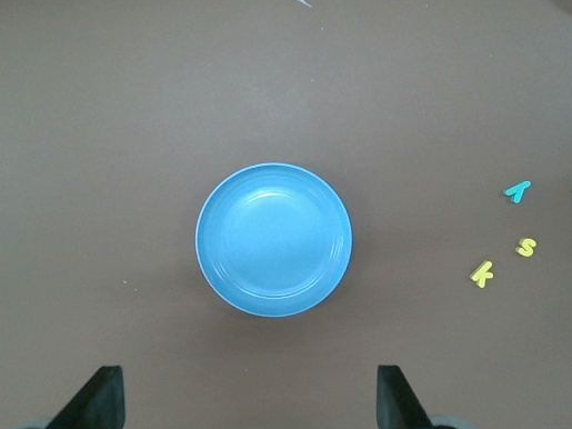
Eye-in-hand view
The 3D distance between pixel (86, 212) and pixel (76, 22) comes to 240 millimetres.
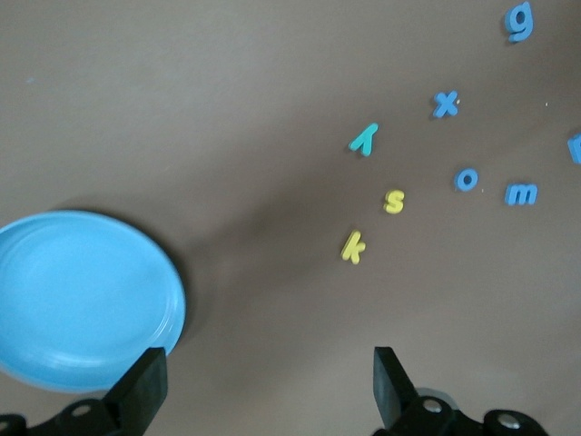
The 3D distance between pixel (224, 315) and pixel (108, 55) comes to 280 millimetres.
